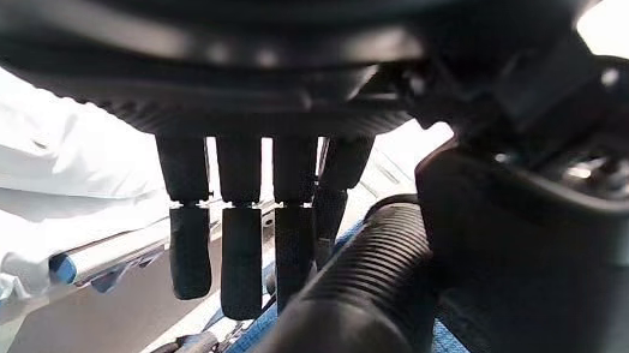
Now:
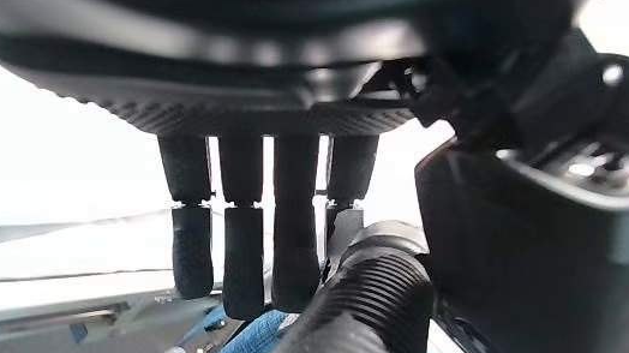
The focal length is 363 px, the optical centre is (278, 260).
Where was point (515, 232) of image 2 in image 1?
on the gripper
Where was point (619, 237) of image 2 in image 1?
on the gripper
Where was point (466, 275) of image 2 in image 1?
on the gripper
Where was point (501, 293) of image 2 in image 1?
on the gripper
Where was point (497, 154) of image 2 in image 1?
on the gripper
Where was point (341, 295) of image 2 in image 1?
on the gripper
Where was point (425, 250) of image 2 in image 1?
on the gripper
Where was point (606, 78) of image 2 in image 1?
on the gripper
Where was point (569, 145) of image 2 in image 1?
on the gripper
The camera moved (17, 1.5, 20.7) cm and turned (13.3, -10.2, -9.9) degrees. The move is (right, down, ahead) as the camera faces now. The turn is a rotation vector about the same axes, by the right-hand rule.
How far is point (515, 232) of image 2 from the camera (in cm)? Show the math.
Same point in image 1: it moves with the camera, so can't triangulate
Depth by eye ≈ 5.5 cm
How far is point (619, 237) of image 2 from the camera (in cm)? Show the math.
Same point in image 1: it moves with the camera, so can't triangulate
Depth by eye ≈ 4.5 cm
